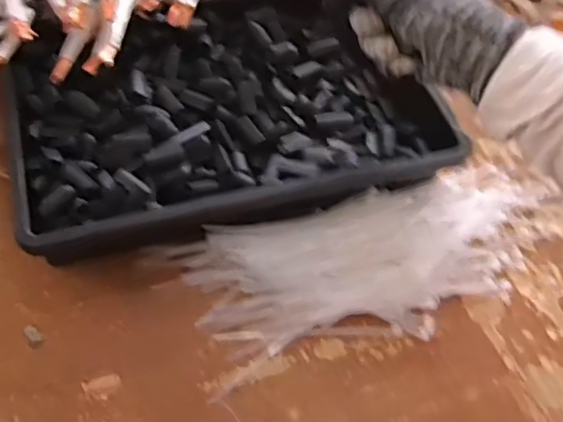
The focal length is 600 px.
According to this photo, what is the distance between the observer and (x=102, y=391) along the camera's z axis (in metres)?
0.436

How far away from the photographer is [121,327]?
46.3 centimetres

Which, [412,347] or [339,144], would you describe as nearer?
[412,347]

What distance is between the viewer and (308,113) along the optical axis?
55.7 centimetres

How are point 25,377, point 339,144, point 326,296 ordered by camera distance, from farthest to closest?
point 339,144 → point 326,296 → point 25,377

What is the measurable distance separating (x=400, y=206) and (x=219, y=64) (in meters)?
0.211

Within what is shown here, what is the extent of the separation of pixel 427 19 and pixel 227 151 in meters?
0.208

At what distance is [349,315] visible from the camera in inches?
19.37

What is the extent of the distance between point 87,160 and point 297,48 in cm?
24.6

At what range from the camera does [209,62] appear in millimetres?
560

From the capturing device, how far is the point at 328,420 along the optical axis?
45.3 centimetres

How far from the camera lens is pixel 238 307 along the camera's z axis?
481mm

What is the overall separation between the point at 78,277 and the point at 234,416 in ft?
0.534

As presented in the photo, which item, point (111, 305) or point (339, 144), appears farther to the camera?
point (339, 144)

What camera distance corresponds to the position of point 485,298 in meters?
0.519

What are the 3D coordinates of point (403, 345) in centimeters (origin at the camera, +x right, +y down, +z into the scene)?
(9.1, 10.3, 49.4)

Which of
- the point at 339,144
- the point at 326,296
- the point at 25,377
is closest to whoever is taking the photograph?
the point at 25,377

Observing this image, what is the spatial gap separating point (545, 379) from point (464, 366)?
58 millimetres

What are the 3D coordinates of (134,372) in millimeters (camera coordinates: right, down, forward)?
(-111, 121, 450)

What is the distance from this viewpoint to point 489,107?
372mm

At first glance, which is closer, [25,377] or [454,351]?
[25,377]

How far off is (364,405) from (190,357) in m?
0.132

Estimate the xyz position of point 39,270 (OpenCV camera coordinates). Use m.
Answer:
(-0.197, 0.049, 0.472)
